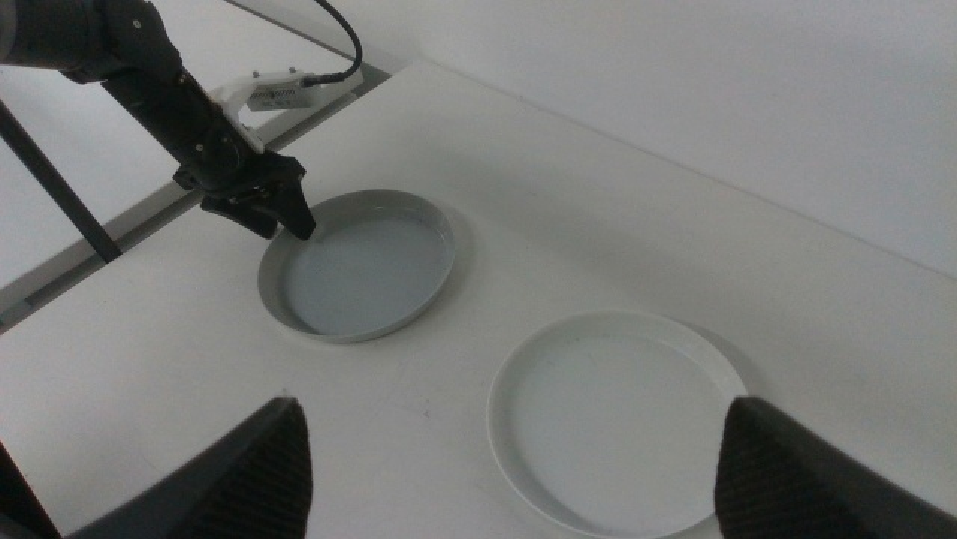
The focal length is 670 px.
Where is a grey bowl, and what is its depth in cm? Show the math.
Pixel: (361, 267)
Edges: (262, 301), (452, 232)
Size in the image = sqrt((452 - 262)**2 + (301 - 232)**2) = 202 px
Physical size ~ 18.1 cm
Depth = focal length * physical size / size in the image = 670 * 18.1 / 202 = 60.0 cm
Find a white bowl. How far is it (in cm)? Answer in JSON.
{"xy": [621, 419], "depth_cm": 49.2}
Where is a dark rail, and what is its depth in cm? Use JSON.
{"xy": [60, 196], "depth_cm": 59.3}
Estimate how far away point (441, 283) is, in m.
0.585
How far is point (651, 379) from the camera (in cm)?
51.3
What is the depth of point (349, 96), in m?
0.876
